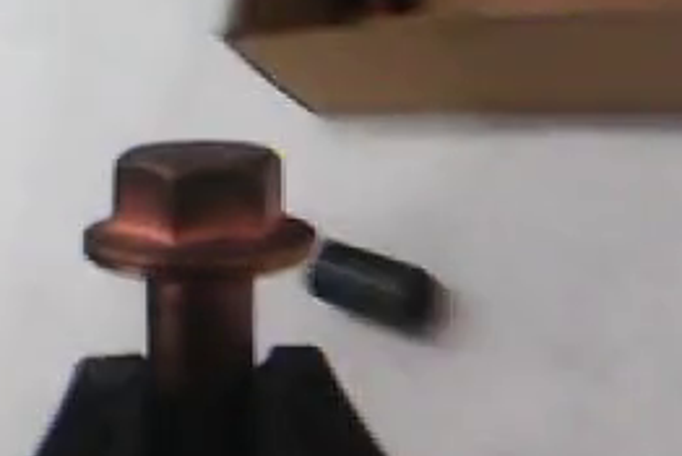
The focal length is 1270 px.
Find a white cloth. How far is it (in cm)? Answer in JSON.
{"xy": [3, 11], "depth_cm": 52.1}
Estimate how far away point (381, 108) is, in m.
0.381
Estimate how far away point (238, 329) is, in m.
0.103
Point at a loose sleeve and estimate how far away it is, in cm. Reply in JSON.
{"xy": [370, 285], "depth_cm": 34.6}
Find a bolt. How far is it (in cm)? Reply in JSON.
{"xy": [196, 248], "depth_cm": 10.0}
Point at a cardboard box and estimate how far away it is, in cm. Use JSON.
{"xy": [521, 61], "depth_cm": 32.9}
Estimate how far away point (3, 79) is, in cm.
50.0
